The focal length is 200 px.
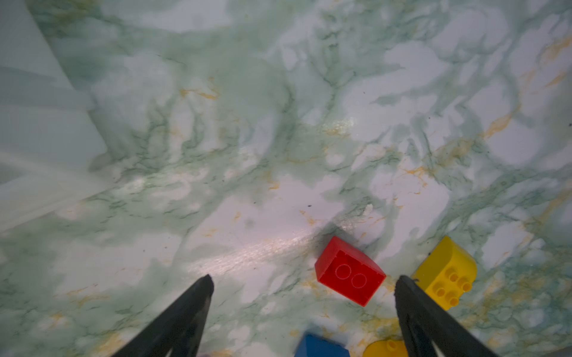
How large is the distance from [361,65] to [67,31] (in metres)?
0.200

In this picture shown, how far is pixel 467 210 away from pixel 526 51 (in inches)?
5.03

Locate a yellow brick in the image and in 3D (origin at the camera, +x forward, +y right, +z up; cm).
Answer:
[445,271], at (17.0, 12.3, -7.8)

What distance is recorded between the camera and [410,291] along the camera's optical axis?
83 mm

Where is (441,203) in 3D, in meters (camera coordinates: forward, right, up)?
(0.178, 0.125, -0.025)

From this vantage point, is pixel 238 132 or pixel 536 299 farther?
pixel 536 299

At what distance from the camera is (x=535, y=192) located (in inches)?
7.21

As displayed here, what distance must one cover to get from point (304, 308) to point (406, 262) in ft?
0.341

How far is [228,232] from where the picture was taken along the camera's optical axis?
0.550ft

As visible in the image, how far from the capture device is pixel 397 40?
0.488 ft

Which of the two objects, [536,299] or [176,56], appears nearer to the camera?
[176,56]

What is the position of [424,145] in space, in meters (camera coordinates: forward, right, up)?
(0.166, 0.102, 0.023)

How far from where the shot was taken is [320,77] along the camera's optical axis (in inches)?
5.89

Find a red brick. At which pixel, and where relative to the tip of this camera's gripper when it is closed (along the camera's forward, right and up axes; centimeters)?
(349,274), offset (6.3, 3.9, -2.3)

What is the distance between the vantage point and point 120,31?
5.28 inches

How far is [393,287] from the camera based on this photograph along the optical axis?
192 mm

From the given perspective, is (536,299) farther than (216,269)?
Yes

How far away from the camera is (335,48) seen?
147mm

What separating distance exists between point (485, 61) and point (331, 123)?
12.9cm
